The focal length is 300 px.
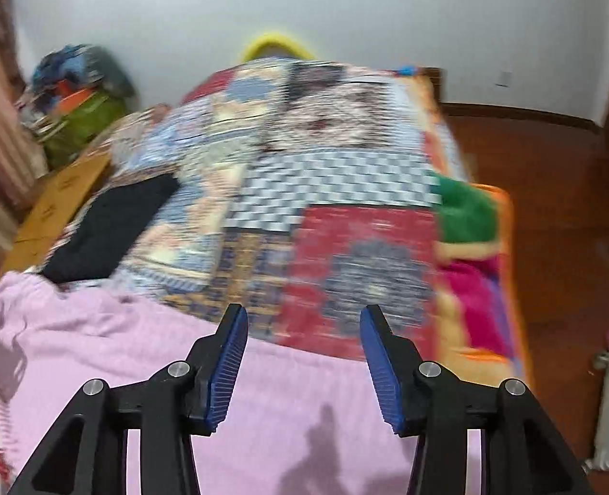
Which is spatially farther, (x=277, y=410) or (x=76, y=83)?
(x=76, y=83)

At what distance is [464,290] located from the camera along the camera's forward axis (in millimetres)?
295

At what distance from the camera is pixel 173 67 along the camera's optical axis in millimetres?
1326

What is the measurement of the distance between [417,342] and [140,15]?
72.34 inches

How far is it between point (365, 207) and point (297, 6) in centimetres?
130.8

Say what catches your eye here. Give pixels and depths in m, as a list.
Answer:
- patchwork quilt [334, 190]: 0.369 m
- folded black garment [113, 224]: 0.440 m
- pink sheet [127, 356]: 0.228 m

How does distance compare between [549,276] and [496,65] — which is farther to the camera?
[496,65]

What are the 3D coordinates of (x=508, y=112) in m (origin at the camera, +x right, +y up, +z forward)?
(1.199, 0.781, 1.300)

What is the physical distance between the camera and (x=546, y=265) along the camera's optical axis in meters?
0.763

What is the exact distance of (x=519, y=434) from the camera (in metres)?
0.047

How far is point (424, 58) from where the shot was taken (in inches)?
47.29

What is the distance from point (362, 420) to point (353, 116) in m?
0.442

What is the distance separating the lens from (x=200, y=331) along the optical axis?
0.266m

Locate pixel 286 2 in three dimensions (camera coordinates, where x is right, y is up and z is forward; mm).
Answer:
(-83, 1153, 1045)

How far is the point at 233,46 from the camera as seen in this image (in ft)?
4.086

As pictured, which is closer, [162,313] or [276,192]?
[162,313]

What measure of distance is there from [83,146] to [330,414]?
69.34 inches

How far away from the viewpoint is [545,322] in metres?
0.658
